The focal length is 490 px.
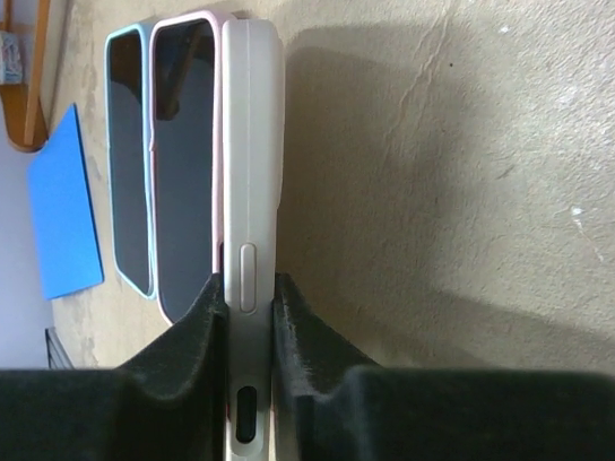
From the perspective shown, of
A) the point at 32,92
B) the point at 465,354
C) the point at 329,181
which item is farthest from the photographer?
the point at 32,92

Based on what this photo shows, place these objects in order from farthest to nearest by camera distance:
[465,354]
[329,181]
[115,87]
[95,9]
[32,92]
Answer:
1. [32,92]
2. [95,9]
3. [115,87]
4. [329,181]
5. [465,354]

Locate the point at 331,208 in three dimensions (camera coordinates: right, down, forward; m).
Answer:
(0.007, -0.007, 0.158)

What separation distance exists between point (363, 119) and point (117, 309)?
1.000 ft

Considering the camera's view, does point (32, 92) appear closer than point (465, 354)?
No

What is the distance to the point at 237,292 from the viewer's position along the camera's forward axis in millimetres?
112

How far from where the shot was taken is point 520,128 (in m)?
0.108

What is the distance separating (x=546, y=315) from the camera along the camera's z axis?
0.355ft

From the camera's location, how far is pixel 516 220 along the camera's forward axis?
11.1 cm

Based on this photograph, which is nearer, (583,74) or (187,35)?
(583,74)

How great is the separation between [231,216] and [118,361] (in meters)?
0.335

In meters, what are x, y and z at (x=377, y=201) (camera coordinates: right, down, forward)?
(0.019, -0.008, 0.142)

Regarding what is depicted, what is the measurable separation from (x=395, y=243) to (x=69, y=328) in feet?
1.751

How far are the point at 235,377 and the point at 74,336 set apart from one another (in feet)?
1.643

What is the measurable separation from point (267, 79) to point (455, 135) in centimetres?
4.7

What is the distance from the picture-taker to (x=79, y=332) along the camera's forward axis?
1.679 feet

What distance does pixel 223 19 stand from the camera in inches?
6.90

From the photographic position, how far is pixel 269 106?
10.7 centimetres

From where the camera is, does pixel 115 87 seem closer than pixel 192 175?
No

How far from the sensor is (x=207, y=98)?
18.7 cm

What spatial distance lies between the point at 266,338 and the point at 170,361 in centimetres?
3.9

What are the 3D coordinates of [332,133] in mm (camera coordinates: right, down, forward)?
(7, -30, 153)

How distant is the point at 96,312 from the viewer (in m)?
0.434
